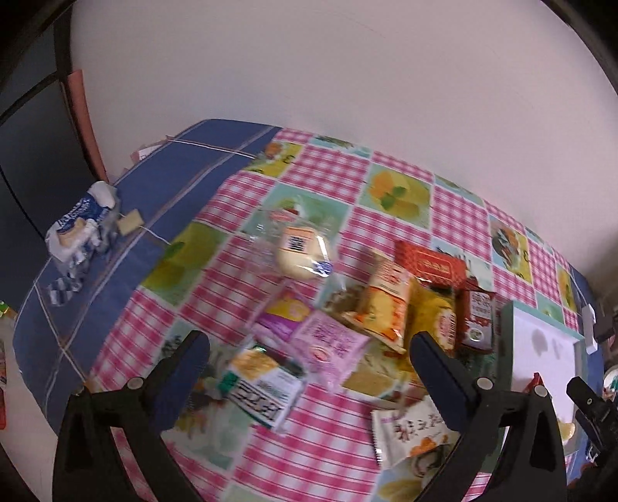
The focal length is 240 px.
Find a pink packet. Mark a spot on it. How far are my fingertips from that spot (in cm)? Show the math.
Where the fingertips would meet: at (307, 327), depth ≈ 13.1 cm
Pink packet: at (328, 348), depth ≈ 18.6 cm
Forward = object depth - fingertip depth = 18.6 - 13.1 = 5.5 cm
Right of the fingertips ≈ 1.7 cm
Down from the fingertips ≈ 3.3 cm
Total distance = √(forward² + right² + down²) = √(5.5² + 1.7² + 3.3²) = 6.6 cm
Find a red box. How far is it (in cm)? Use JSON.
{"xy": [433, 263], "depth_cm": 27.7}
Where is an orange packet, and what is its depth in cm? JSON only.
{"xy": [386, 305], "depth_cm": 21.1}
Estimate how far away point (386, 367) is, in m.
0.212
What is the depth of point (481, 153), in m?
0.321
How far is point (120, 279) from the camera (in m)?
0.234
